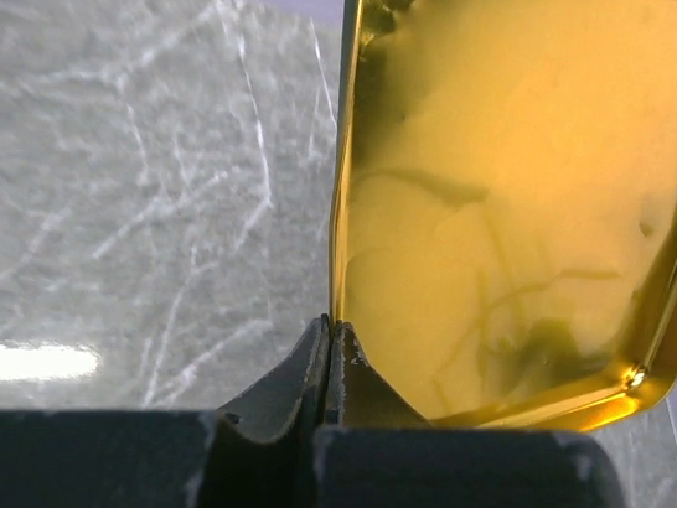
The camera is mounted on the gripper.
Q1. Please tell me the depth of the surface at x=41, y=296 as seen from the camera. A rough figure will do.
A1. 16 in.

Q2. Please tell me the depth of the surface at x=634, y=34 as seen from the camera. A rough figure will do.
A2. 7 in.

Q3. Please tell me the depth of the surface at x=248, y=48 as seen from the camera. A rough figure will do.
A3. 23 in.

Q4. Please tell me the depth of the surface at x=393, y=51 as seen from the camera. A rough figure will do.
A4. 6 in.

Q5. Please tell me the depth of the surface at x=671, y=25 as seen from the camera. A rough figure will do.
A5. 7 in.

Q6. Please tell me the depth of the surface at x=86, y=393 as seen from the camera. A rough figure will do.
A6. 15 in.

